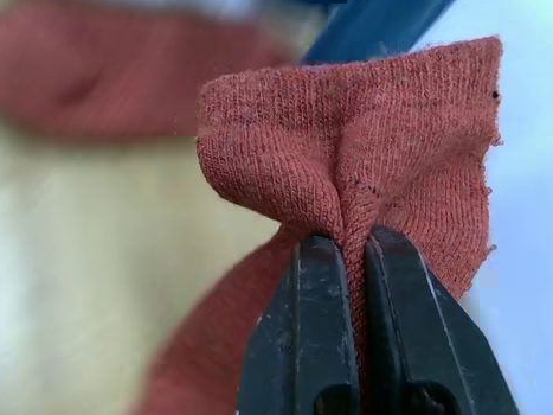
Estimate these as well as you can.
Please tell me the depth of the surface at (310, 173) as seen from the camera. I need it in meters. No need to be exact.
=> 0.10
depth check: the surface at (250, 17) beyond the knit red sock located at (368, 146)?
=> yes
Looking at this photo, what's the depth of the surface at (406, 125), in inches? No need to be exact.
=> 4
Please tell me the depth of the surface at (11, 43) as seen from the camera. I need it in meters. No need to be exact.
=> 0.21
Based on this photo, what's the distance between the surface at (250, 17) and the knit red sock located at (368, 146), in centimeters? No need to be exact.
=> 23
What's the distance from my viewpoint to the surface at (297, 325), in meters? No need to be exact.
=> 0.07
